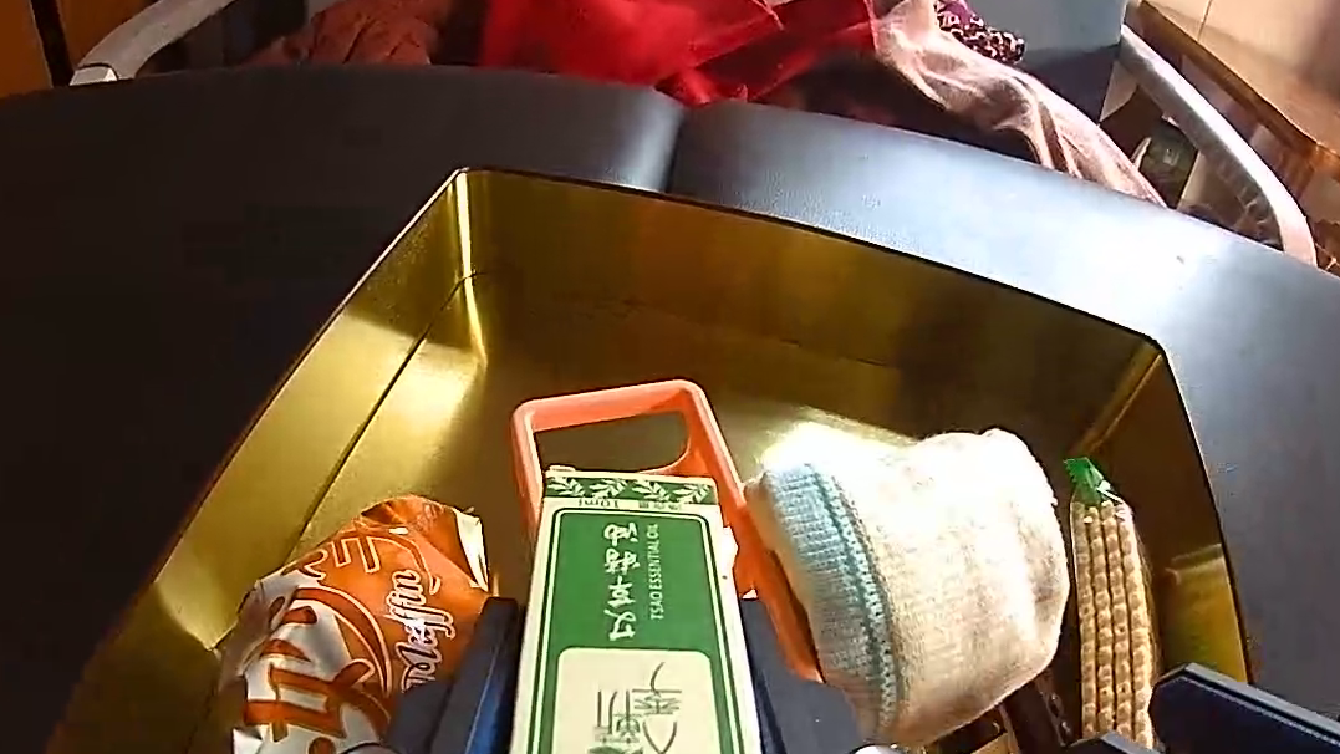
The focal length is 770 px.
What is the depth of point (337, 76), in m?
0.457
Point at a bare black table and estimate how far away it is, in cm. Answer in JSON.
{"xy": [18, 291], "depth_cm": 30.4}
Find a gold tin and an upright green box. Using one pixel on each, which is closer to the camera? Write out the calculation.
Gold tin: at (763, 245), depth ~ 25.8 cm
Upright green box: at (626, 670), depth ~ 9.2 cm
Compare the depths: 9.2 < 25.8
Answer: upright green box
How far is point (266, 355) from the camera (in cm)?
28.1
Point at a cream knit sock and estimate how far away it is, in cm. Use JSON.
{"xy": [925, 570], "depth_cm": 13.6}
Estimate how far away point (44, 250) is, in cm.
32.8
